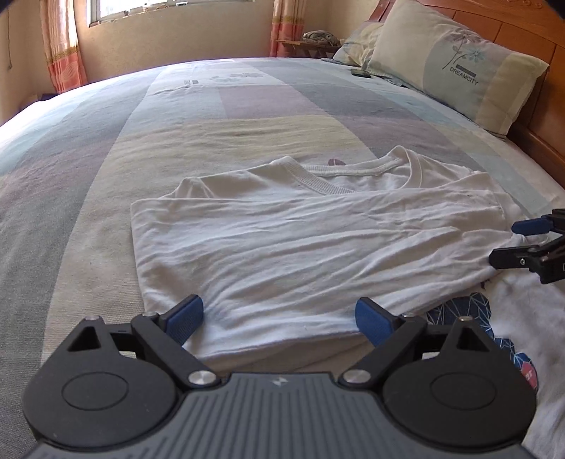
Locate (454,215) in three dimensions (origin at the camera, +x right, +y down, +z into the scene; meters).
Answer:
(0.169, -0.023, 0.214)

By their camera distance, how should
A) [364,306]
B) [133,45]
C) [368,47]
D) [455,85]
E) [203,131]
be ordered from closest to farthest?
1. [364,306]
2. [203,131]
3. [455,85]
4. [368,47]
5. [133,45]

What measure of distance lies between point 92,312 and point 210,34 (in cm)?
228.9

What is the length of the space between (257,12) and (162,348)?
241.8cm

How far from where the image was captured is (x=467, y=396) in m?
0.044

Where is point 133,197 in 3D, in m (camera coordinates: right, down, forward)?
(-0.140, -0.040, 0.223)

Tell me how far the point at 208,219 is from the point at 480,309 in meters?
0.228

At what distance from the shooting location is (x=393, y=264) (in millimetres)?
175

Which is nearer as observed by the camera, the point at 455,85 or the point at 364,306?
the point at 364,306

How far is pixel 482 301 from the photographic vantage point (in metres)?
0.161

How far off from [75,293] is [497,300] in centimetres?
32.9

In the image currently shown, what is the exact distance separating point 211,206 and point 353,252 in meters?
0.118

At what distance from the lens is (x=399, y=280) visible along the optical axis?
0.162m

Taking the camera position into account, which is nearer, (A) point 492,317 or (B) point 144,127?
(A) point 492,317

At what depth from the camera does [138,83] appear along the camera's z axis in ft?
2.073

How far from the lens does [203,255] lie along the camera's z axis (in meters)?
0.167

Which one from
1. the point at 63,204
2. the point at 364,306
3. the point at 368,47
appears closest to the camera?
the point at 364,306

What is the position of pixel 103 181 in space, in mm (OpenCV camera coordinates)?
(-192, -63, 237)

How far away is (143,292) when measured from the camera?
0.145m

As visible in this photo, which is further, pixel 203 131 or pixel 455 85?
pixel 455 85

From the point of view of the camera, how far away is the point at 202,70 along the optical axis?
2.438 ft

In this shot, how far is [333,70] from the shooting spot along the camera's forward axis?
35.06 inches

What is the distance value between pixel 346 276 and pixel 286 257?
0.042 m
